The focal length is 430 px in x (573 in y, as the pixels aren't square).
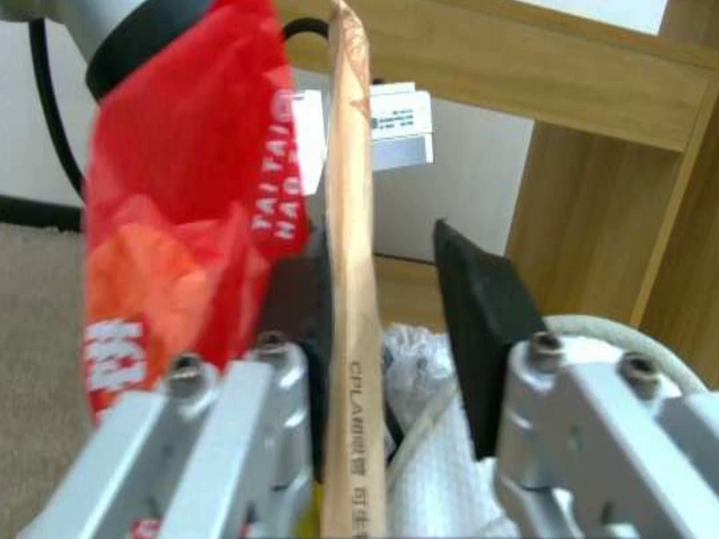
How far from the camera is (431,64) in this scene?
47.1 centimetres

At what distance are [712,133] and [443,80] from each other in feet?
1.449

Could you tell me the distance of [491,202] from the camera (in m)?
1.071

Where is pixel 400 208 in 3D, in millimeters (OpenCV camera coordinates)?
(99, -114, 1053)

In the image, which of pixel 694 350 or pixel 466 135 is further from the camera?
pixel 466 135

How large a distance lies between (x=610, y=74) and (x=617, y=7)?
57.0 cm

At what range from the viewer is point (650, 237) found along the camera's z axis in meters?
0.588

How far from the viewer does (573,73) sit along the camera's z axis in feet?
1.623

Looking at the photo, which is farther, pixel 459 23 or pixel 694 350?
pixel 694 350

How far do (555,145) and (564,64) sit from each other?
0.352 m

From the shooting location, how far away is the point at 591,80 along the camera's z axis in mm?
500

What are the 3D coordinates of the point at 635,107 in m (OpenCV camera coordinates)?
(0.332, -0.148, 0.517)

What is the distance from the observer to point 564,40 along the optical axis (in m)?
0.482

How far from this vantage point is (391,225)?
1.066m

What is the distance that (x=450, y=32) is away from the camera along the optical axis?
0.463 metres

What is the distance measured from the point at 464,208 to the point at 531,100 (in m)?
0.579

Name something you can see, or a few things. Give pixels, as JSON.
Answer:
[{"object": "wooden stick", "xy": [351, 294]}]
